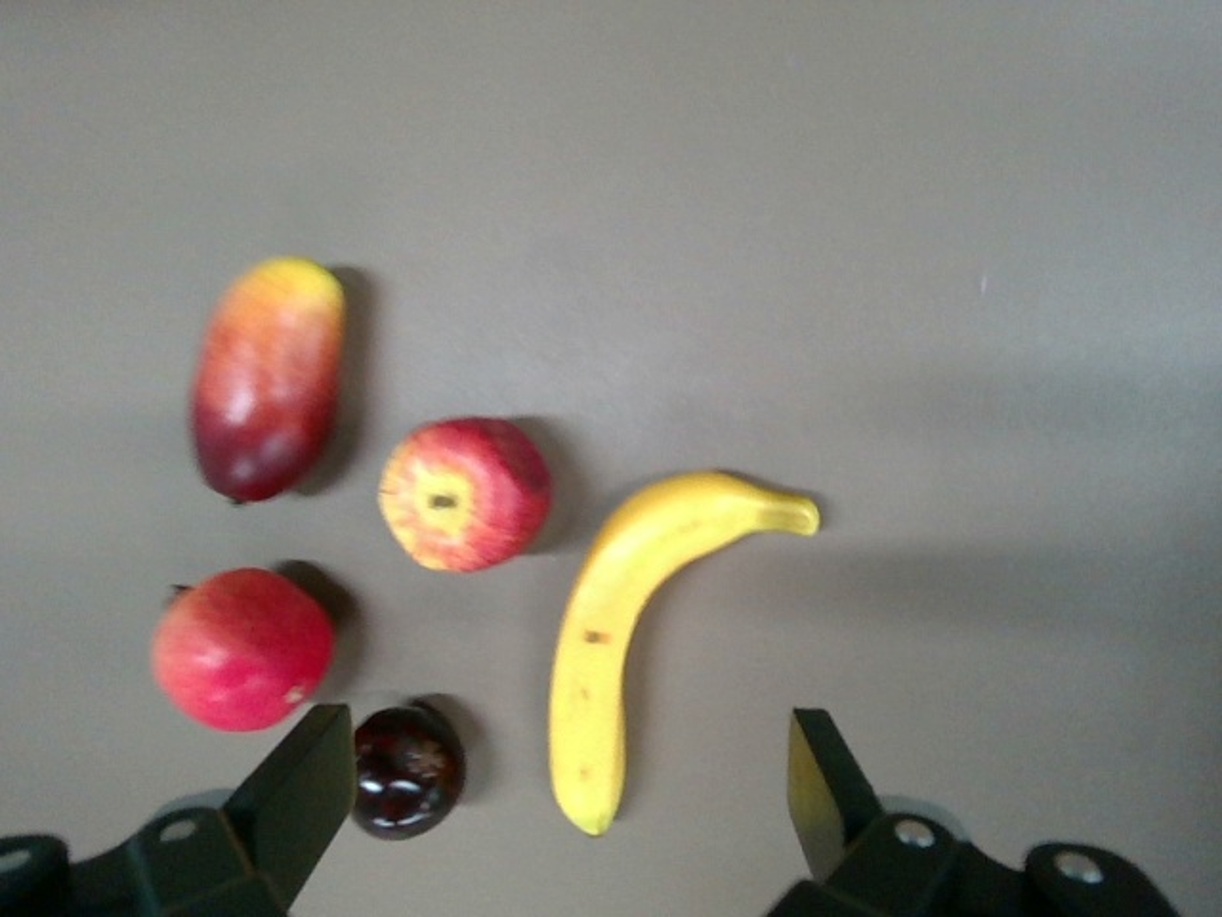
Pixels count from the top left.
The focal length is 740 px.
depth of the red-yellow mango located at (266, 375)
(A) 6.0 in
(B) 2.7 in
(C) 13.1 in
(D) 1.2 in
C

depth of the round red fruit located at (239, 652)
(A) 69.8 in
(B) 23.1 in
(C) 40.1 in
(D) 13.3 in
D

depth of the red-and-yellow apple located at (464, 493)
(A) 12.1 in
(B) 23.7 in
A

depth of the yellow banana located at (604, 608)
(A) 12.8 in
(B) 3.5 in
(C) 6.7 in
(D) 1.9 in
A

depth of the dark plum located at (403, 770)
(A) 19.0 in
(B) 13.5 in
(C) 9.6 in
B

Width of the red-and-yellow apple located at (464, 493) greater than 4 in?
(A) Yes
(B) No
B

